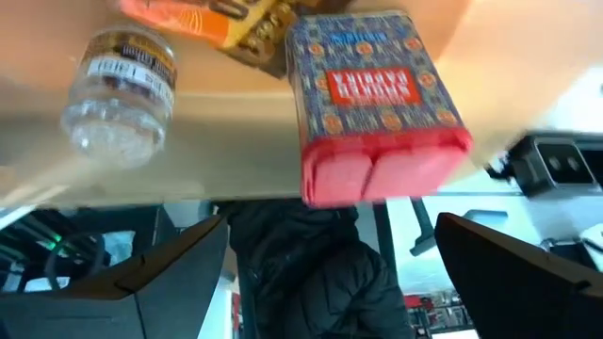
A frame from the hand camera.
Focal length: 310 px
Operator: Which side of the pink lid at pixel (415, 168) needs a block so the orange packet at pixel (188, 19) can't slide sideways into it, right or left, from the camera's view?
Robot: left
Operator: To grab the pink lid at pixel (415, 168) from the side while staying clear of the orange packet at pixel (188, 19), approach from its right or left side, camera's view?
Robot: right
